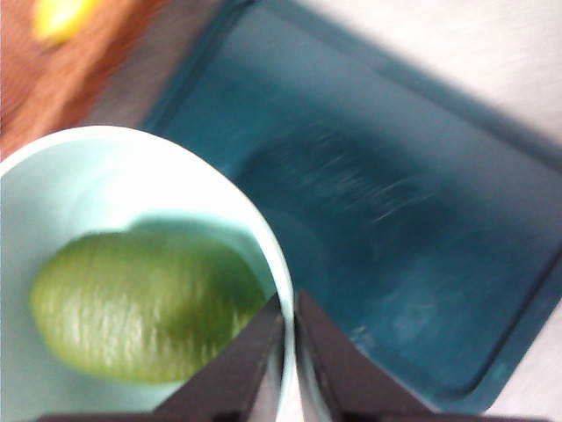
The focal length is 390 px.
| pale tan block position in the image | Not in view. |
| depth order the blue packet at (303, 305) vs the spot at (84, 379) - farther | Not in the image. |
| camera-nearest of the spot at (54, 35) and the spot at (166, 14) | The spot at (54, 35). |
